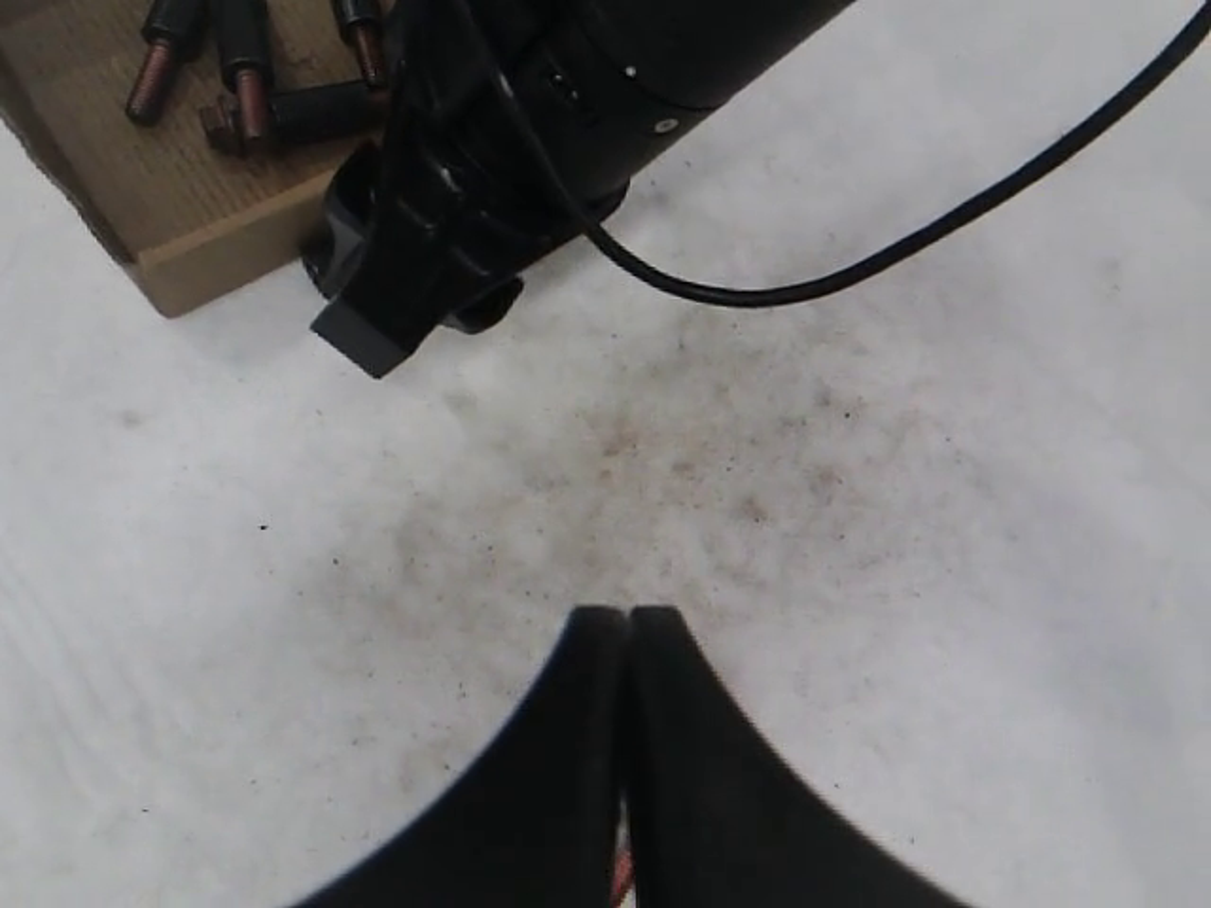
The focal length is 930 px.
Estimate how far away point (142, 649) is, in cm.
28.7
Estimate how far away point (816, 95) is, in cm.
41.5
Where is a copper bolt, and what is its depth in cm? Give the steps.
Location: (154, 84)
Edge pixels: (139, 124), (168, 40)
Size in the image = √((168 - 139)² + (124 - 40)²) = 89 px
True size ≈ 3.4 cm
Depth = focal length × true size / size in the image = 930 × 3.4 / 89 = 35.5 cm
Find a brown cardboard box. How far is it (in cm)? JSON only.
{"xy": [57, 103], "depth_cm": 33.1}
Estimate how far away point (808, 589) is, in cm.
34.4
